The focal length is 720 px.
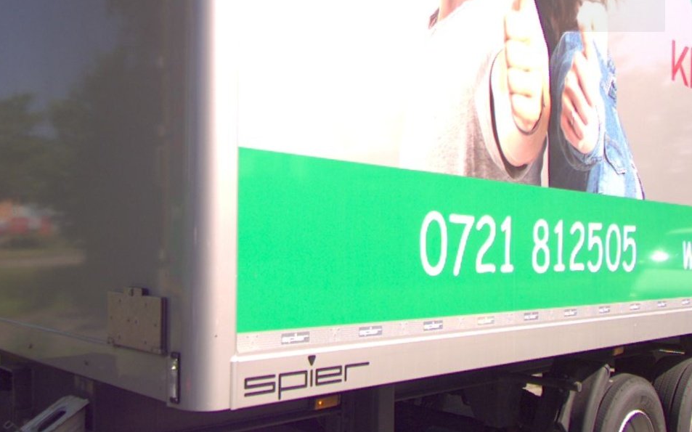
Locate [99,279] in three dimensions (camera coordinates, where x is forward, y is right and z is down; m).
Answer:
(2.32, -0.82, 0.20)

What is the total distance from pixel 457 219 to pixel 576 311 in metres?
0.86

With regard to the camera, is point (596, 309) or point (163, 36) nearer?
point (163, 36)

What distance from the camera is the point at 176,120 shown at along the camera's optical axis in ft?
6.57

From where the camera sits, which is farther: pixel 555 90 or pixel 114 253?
pixel 555 90

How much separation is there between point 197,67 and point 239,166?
0.39 m

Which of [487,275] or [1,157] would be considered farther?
[1,157]

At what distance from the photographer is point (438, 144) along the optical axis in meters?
2.61

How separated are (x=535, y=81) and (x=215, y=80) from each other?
1.56m

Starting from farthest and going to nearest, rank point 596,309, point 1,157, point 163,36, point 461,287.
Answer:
point 596,309
point 1,157
point 461,287
point 163,36

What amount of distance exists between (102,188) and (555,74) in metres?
1.88

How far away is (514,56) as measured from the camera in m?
2.92

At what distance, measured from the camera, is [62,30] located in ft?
8.48

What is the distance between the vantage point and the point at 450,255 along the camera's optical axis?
8.62 ft

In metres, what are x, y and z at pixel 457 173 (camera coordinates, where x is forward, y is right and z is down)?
(2.65, 0.39, -0.14)

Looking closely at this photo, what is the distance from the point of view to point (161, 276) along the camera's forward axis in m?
2.06

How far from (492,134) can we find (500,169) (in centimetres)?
13

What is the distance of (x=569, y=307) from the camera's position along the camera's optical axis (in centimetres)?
313

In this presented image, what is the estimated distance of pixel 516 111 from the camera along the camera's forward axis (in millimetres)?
2931

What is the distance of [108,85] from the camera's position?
226 cm

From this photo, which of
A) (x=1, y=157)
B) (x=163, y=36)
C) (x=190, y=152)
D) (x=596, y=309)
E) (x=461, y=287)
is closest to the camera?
(x=190, y=152)

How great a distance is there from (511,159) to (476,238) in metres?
0.38

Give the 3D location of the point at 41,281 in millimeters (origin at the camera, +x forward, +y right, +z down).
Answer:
(2610, -1155, 237)
